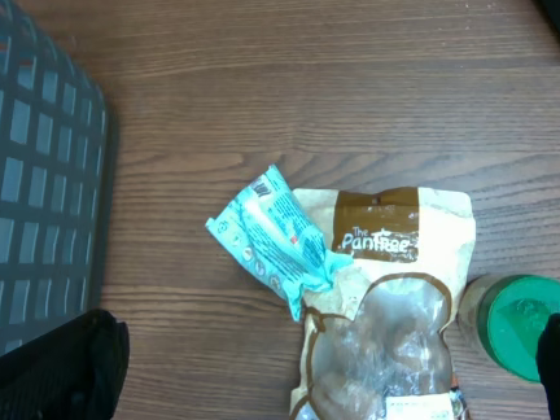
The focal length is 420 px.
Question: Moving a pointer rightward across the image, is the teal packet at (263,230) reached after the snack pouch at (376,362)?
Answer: no

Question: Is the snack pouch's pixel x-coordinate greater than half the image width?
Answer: yes

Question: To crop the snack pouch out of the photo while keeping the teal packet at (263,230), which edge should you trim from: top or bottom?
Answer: bottom

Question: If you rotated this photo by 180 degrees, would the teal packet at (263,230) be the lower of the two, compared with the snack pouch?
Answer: yes

